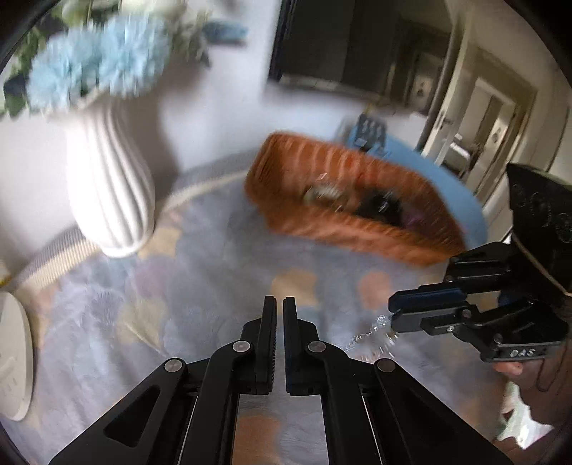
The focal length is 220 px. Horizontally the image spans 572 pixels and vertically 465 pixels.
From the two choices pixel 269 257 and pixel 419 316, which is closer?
pixel 419 316

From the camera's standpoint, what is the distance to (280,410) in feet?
0.445

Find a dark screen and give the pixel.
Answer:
(343, 47)

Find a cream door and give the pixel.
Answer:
[452,109]

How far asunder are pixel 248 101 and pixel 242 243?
0.758 feet

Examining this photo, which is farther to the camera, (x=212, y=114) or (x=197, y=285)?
(x=212, y=114)

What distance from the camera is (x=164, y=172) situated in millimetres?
274

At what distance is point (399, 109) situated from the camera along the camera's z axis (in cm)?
73.9

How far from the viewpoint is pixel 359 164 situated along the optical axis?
1.074ft

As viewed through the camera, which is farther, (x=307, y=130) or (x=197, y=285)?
(x=307, y=130)

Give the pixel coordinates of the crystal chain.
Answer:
(372, 331)

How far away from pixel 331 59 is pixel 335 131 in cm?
33.1

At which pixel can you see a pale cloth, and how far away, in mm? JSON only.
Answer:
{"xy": [200, 286], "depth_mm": 195}

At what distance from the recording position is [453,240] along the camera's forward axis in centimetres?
23.7

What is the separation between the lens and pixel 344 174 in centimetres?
33.8

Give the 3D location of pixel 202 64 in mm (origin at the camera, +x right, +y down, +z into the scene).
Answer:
(-102, -230, 199)

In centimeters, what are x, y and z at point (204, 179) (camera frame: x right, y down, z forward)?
(-11.1, -9.2, 29.0)

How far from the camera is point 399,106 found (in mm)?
456

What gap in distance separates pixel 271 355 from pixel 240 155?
0.340 metres

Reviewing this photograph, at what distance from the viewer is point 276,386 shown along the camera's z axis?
149mm

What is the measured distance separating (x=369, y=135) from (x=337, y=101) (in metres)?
0.132
